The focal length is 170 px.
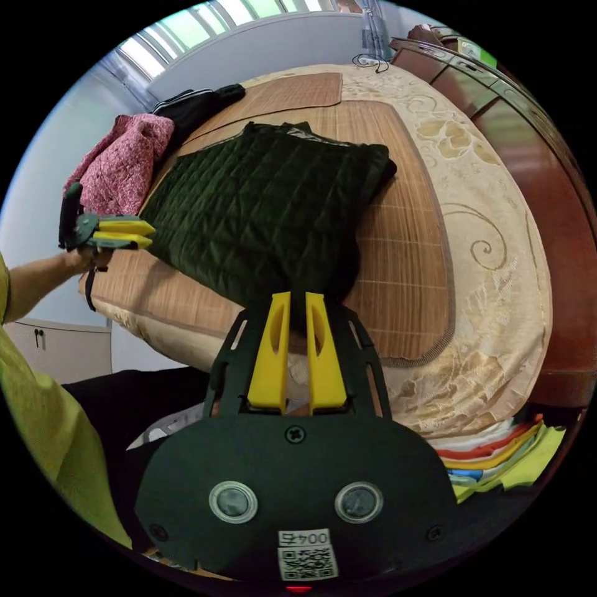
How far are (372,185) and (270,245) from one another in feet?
0.598

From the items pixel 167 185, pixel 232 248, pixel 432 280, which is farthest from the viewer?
pixel 167 185

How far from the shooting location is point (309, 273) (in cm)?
22.9

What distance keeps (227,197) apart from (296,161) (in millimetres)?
151

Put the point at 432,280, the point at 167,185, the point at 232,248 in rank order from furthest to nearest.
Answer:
the point at 167,185 → the point at 232,248 → the point at 432,280

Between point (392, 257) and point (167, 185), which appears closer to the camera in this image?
point (392, 257)

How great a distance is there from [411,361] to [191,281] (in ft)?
1.355

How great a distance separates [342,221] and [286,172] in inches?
6.38

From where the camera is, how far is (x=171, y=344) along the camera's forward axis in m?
0.315

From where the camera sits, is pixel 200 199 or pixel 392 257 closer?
pixel 392 257

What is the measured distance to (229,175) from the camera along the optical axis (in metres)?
0.298

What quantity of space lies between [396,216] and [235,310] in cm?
31.3

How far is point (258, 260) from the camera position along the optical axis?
0.827 ft

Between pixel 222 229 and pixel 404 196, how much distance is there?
1.091ft

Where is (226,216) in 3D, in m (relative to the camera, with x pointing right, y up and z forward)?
(-0.135, 0.160, 0.277)

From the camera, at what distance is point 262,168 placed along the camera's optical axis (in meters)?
0.283

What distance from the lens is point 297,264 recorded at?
236mm

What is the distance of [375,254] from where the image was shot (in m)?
0.245

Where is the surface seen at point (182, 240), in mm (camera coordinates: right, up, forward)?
(-242, 129, 294)

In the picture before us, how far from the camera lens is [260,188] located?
0.892 feet

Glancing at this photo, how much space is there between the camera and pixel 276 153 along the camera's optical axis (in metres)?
0.285

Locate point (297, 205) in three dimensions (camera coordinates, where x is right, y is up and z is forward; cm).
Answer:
(-0.5, 15.5, 24.9)

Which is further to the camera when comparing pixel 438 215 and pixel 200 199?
pixel 200 199
